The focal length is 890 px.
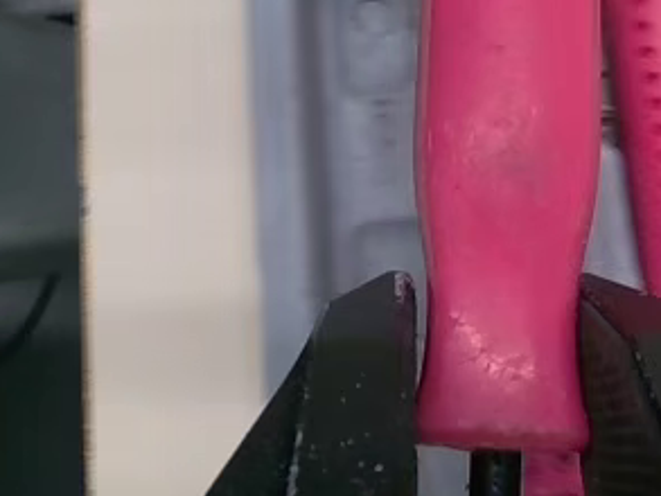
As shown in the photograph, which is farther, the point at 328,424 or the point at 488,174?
the point at 488,174

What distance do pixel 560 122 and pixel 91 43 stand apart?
11.2cm

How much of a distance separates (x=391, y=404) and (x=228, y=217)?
0.323 ft

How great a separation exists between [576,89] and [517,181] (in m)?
0.014

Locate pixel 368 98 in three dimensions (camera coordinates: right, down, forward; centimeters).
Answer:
(0.7, -2.7, 15.9)

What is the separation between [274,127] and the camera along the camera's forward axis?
0.149 m

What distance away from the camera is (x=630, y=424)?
0.072 metres

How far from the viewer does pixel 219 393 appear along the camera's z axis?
0.519 feet

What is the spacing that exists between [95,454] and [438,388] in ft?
0.310

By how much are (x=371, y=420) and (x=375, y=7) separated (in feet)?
0.360

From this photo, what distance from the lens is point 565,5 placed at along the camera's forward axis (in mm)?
95

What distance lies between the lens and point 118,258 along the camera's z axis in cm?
16.6

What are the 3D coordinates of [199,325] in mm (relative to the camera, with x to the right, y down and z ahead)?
(-23, 14, 161)

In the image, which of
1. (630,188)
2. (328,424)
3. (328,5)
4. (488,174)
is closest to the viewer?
(328,424)

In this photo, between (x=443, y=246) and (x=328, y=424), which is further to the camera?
(x=443, y=246)

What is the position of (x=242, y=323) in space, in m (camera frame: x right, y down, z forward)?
(-0.015, 0.013, 0.160)

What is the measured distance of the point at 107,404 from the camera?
16.2 centimetres

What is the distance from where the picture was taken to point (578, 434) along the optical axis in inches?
3.28

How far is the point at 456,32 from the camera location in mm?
96

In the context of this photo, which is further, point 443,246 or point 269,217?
point 269,217

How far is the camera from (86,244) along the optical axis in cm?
17.0

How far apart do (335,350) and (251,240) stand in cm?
8.6

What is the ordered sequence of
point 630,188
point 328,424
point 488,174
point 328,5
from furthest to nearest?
point 328,5, point 630,188, point 488,174, point 328,424
